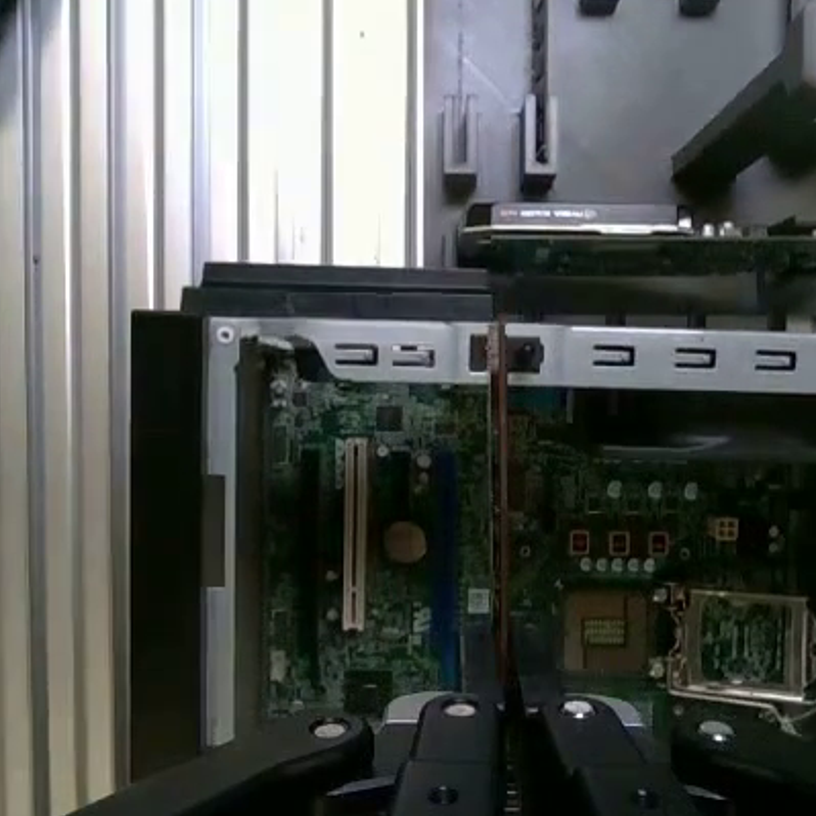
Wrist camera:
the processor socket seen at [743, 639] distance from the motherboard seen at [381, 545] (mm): 175
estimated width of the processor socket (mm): 56
